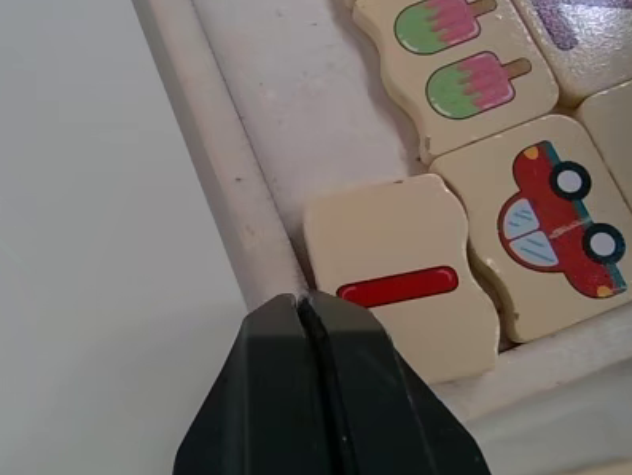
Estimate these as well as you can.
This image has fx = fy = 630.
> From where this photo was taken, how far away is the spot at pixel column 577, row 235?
Estimated at 11.6 centimetres.
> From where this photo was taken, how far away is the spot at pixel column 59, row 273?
Estimated at 11.2 centimetres.
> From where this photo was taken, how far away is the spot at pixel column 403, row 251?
Estimated at 11.3 centimetres.
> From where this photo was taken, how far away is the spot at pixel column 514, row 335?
Estimated at 11.2 centimetres.
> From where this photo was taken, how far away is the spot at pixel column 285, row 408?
Estimated at 6.9 centimetres.
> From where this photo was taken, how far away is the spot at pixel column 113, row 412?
Estimated at 10.7 centimetres.
